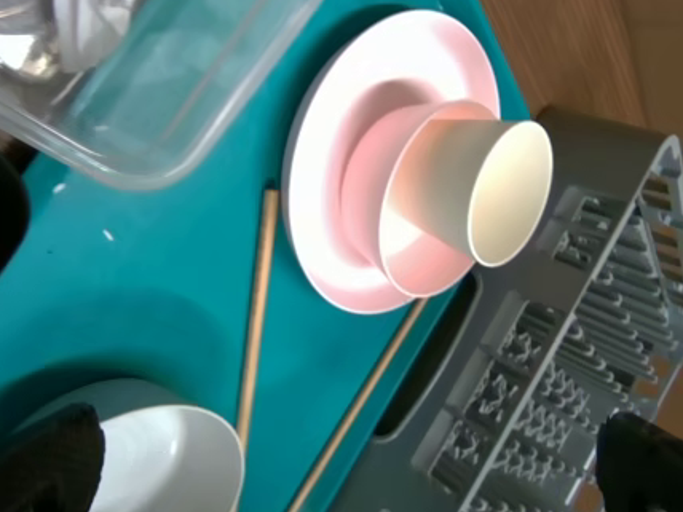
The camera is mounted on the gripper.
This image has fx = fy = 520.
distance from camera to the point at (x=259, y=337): 11.9 inches
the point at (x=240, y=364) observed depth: 12.2 inches
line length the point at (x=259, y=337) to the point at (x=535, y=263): 8.8 inches
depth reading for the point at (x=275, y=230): 11.4 inches
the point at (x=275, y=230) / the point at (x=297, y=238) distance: 0.7 inches
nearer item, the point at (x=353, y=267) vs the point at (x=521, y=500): the point at (x=353, y=267)
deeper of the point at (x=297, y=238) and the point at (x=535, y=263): the point at (x=535, y=263)
